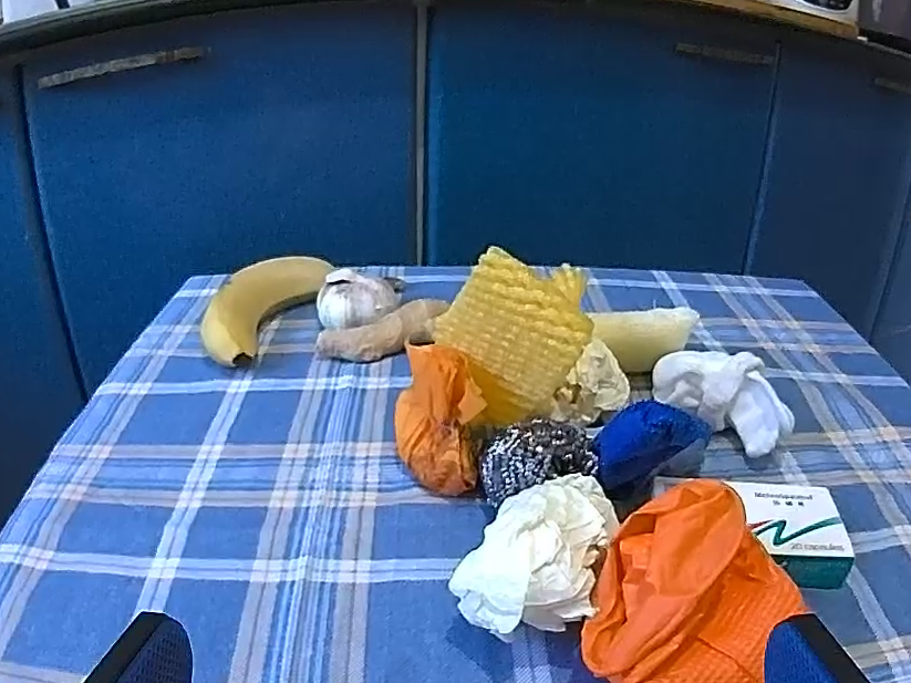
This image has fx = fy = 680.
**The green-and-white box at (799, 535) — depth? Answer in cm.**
The green-and-white box at (799, 535) sits about 27.3cm away.

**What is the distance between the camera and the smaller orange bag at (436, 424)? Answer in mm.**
315mm from the camera.

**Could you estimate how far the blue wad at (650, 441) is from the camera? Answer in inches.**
About 10.7in from the camera.

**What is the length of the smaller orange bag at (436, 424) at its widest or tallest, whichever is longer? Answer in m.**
Somewhere around 0.068m.

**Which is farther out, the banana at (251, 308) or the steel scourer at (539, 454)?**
I think the banana.

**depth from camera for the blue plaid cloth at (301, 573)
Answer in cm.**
Depth: 27.4cm.

